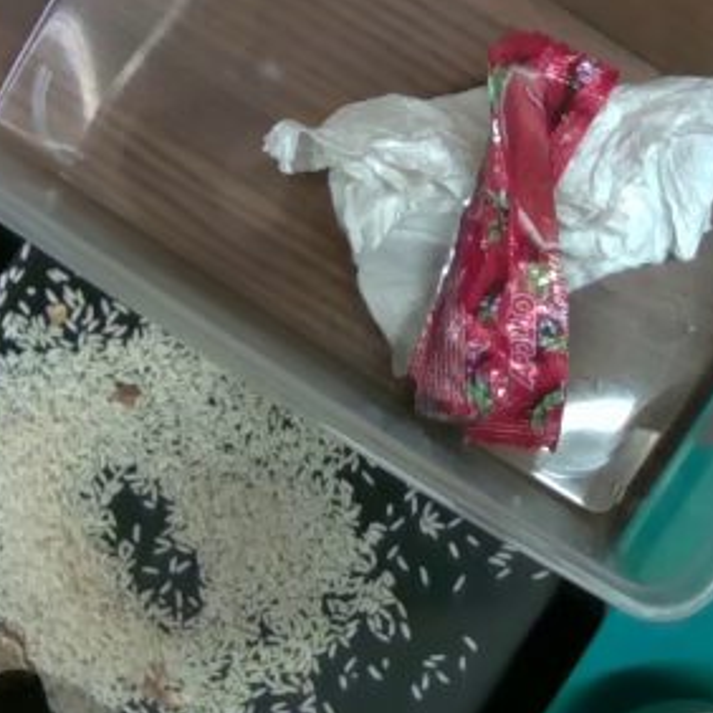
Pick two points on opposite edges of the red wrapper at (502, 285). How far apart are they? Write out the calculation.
Real size ≈ 13.3 cm
Endpoints: (478, 441), (542, 36)
Apparent size = √((542 - 478)² + (441 - 36)²) = 410 px
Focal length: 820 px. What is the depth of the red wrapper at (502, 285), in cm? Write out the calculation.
Distance = focal length × real size / apparent size = 820 × 13.3 / 410 = 26.6 cm
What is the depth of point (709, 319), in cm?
32.1
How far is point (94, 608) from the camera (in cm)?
32.1
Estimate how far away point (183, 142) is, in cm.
31.7
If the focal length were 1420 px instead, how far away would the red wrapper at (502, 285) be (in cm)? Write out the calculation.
Distance = focal length × real size / apparent size = 1420 × 13.3 / 410 = 46.1 cm
